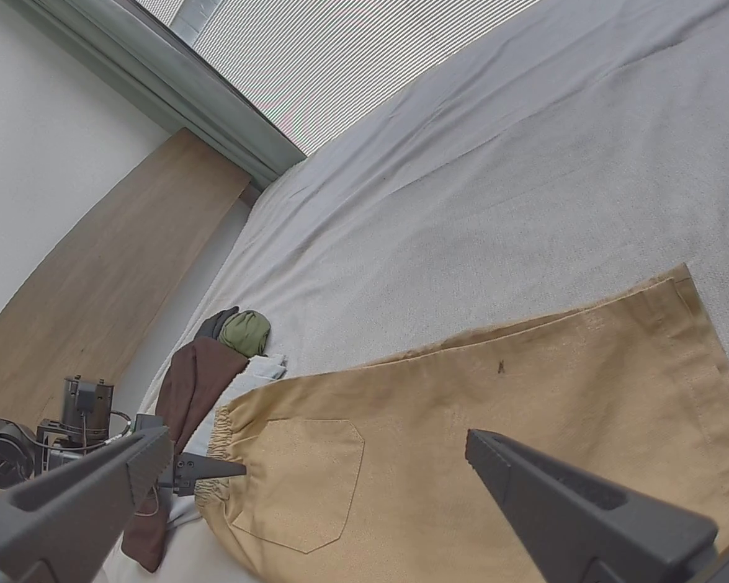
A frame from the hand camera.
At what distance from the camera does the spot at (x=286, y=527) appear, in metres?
I'd say 0.241 m.
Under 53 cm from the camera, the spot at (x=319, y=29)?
No.
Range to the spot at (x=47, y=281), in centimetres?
Roughly 64.7 cm.
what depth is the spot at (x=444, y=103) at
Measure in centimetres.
The camera is 62.4 cm from the spot at (x=444, y=103).
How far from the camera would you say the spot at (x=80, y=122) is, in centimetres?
The camera is 84.4 cm from the spot at (x=80, y=122).
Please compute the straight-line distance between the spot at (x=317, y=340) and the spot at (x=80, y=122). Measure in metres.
About 1.304 m.
